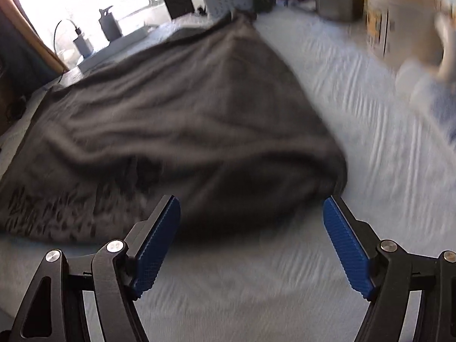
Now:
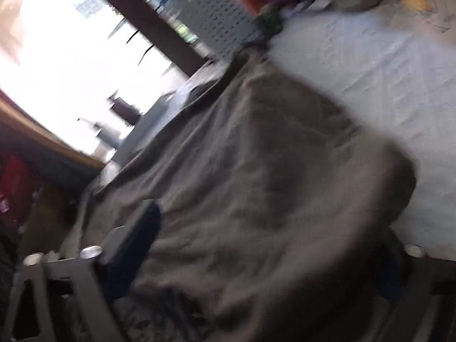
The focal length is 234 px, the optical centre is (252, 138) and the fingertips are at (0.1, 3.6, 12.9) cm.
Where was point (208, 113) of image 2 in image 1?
[189, 49]
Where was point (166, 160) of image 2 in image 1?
[141, 73]
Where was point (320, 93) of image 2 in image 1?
[284, 63]
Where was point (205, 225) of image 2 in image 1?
[171, 117]
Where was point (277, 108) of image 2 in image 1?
[248, 60]
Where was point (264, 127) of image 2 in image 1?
[235, 69]
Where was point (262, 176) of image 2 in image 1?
[226, 96]
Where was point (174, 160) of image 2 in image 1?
[151, 74]
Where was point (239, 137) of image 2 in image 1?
[214, 70]
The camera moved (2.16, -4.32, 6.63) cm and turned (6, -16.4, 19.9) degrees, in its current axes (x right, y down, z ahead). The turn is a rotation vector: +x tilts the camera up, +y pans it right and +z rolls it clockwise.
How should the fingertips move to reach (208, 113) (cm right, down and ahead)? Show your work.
Same point in image 1: (189, 49)
Lens distortion: too large to triangulate
Depth ≈ 26.5 cm
Right of the camera = (x - centre x) · depth / focal length = (208 - 252) · 26.5 / 234 = -5.0 cm
Down from the camera = (y - centre y) · depth / focal length = (113 - 138) · 26.5 / 234 = -2.8 cm
From the fingertips = (right, down, depth) - fingertips = (-5.0, -2.8, 26.5) - (0.1, 3.6, 12.9) = (-5.1, -6.4, 13.6) cm
Would the fingertips close on that exact spot? no
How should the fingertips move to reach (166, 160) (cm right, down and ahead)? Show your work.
Same point in image 1: (141, 73)
Lens distortion: too large to triangulate
Depth ≈ 29.0 cm
Right of the camera ≈ -11.2 cm
Down from the camera ≈ 2.9 cm
From the fingertips = (right, down, depth) - fingertips = (-11.2, 2.9, 29.0) - (0.1, 3.6, 12.9) = (-11.3, -0.7, 16.1) cm
Would the fingertips close on that exact spot? no
